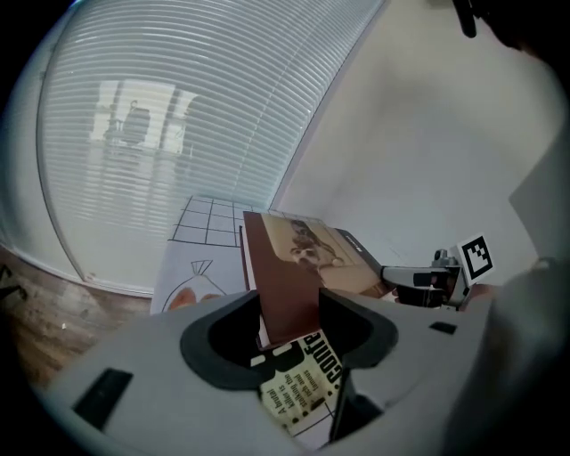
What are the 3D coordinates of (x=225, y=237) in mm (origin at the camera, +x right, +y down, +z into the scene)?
(-145, 24, 306)

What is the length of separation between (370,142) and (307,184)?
367mm

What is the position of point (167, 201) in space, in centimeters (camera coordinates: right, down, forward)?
(-40.1, -8.6, 36.5)

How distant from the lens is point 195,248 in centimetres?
24.2

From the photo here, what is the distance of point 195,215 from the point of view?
0.312 metres

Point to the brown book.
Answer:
(287, 280)

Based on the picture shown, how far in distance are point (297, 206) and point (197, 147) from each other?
1.407 feet

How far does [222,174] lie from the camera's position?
403 mm

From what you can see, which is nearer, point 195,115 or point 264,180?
point 195,115

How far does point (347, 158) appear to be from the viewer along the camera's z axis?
522mm

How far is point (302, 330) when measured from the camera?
0.084 m

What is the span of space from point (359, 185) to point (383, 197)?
124 mm

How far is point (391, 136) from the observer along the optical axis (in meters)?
0.412

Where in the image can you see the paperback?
(303, 384)

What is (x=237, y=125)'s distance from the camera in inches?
13.12

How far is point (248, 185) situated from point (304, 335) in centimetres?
46.9

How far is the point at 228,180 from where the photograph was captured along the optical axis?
1.389ft

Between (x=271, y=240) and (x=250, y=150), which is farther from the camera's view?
(x=250, y=150)

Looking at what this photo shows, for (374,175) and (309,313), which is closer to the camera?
(309,313)
